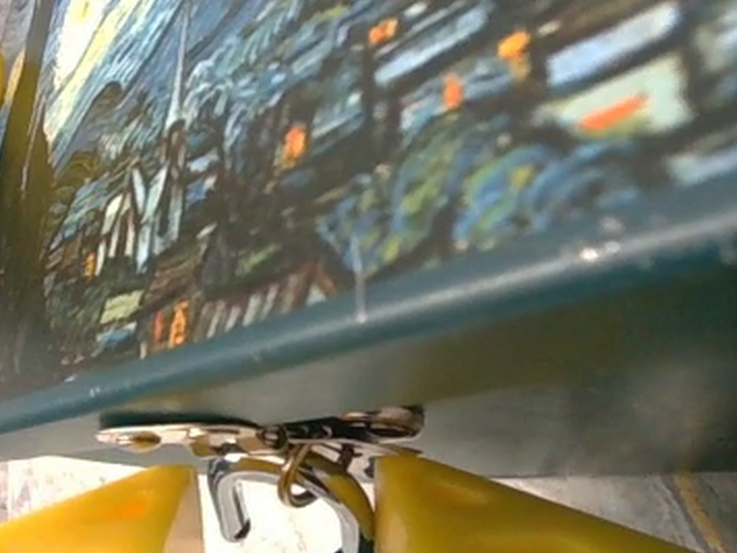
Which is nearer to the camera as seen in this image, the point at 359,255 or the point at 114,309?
the point at 359,255

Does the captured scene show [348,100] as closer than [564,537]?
Yes

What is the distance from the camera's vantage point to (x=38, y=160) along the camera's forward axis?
0.365 ft

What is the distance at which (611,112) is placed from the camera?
0.039 m

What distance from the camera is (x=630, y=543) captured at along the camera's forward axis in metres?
0.075

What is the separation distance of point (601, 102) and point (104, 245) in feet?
0.187

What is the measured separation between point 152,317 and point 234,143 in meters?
0.016

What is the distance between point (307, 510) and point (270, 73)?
11.9 cm

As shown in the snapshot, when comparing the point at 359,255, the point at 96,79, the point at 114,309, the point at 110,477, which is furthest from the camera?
the point at 110,477

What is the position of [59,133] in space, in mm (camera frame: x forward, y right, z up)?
(106, -43, 20)

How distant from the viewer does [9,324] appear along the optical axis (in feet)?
0.327

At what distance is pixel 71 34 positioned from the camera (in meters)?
0.115

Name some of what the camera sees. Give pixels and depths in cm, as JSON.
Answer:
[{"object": "padlock", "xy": [284, 477], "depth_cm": 8.8}]

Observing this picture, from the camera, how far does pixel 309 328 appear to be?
2.01 inches

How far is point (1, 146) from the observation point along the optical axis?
0.132 meters

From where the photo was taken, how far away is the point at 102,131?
0.092m

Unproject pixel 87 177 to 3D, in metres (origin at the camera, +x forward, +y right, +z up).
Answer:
(0.092, -0.033, 0.012)
